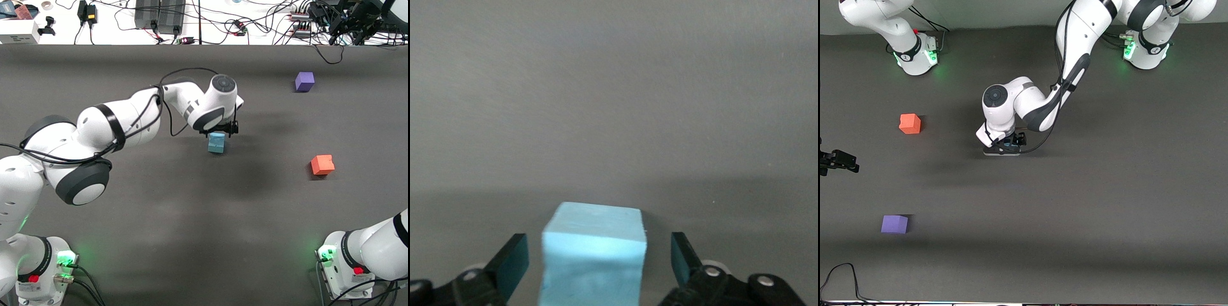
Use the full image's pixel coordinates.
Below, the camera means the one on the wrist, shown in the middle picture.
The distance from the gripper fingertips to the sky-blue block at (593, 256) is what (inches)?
0.7 in
